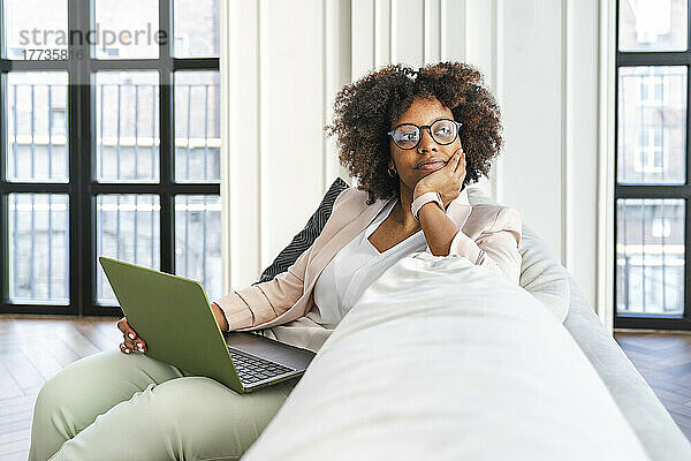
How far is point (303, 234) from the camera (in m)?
2.084
